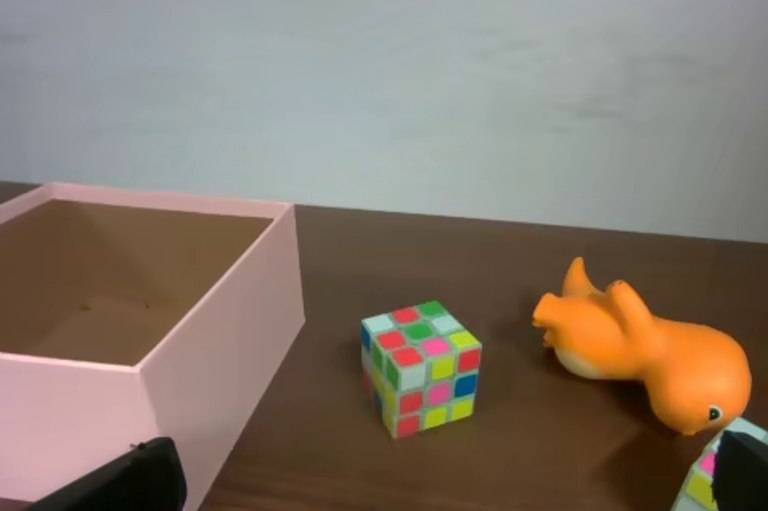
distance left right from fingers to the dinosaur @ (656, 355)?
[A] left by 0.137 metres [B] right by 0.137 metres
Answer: B
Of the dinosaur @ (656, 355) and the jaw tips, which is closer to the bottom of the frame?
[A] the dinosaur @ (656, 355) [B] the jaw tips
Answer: B
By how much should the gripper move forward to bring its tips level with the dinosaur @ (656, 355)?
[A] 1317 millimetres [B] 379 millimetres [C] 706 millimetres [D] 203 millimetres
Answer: D
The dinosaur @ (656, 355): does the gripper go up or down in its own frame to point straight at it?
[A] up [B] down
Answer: B
